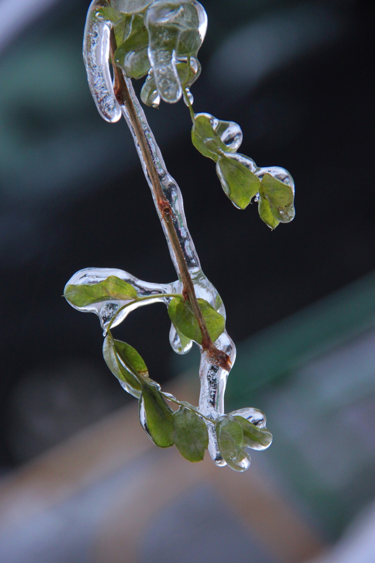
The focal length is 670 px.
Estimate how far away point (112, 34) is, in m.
0.18
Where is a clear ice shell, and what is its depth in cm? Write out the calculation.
Location: (117, 304)
Endpoints: (64, 290), (176, 291)
Span in the image = √((176 - 64)² + (291 - 290)²) = 112 px
Physical span ≈ 3.3 cm
Depth = focal length × physical span / span in the image = 670 × 3.3 / 112 = 19.7 cm
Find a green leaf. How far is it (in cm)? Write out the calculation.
Location: (100, 291)
Endpoints: (63, 295), (134, 288)
Span in the image = √((134 - 63)² + (295 - 288)²) = 71 px
Physical span ≈ 2.0 cm
Depth = focal length × physical span / span in the image = 670 × 2.0 / 71 = 18.9 cm
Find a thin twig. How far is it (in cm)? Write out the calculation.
Location: (164, 211)
Endpoints: (110, 34), (220, 366)
Span in the image = √((220 - 110)² + (366 - 34)²) = 350 px
Physical span ≈ 9.5 cm
Depth = focal length × physical span / span in the image = 670 × 9.5 / 350 = 18.2 cm
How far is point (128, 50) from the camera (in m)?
0.17
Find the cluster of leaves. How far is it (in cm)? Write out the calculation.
Location: (152, 393)
Endpoints: (96, 283), (238, 469)
Span in the image = √((238 - 96)² + (469 - 283)²) = 234 px
Physical span ≈ 6.2 cm
Depth = focal length × physical span / span in the image = 670 × 6.2 / 234 = 17.8 cm
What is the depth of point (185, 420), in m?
0.17
